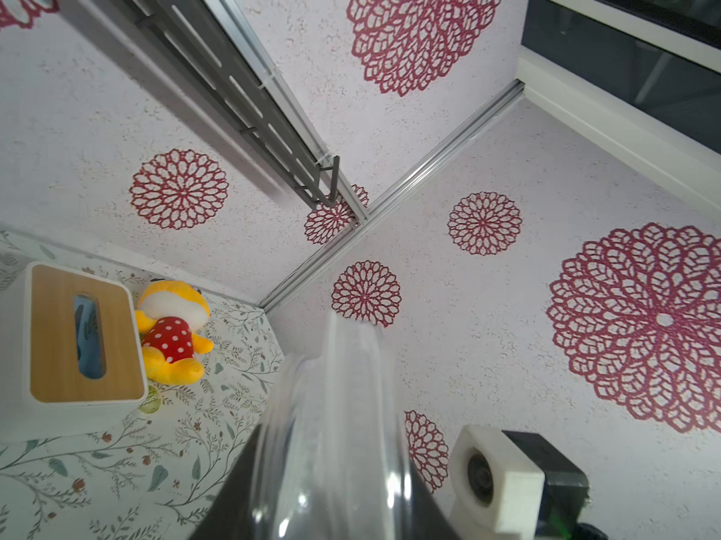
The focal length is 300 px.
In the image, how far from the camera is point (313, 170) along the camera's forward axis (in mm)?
604

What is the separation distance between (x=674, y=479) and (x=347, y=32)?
2.955 ft

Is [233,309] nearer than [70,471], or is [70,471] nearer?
[70,471]

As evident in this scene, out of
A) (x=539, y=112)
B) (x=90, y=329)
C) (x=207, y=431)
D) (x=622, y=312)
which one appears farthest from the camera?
(x=539, y=112)

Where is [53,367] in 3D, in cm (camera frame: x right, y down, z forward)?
(-30.5, 9.1, 27.1)

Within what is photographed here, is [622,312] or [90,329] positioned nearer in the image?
[90,329]

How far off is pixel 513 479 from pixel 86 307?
45.7 centimetres

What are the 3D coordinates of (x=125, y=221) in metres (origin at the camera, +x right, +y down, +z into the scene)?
(-0.416, -0.080, 0.496)

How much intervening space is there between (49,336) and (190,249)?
36.2 centimetres

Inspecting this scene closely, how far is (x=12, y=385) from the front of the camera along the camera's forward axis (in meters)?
0.25

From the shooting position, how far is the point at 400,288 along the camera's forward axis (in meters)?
0.84

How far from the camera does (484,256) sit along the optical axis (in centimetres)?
78.5

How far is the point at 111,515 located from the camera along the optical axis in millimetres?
294

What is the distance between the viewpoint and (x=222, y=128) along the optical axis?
1.595 feet

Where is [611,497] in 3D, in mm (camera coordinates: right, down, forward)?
(450, 387, 601)

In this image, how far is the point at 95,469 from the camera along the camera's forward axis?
11.94 inches

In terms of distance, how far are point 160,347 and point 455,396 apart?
24.72 inches

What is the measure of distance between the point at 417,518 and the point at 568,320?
0.76m

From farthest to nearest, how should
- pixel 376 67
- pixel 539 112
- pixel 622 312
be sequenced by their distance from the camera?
pixel 539 112 > pixel 622 312 > pixel 376 67

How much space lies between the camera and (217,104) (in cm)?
36.1

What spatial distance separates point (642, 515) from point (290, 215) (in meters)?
0.86

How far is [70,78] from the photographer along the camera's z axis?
33.0cm

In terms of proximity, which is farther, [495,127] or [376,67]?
[495,127]
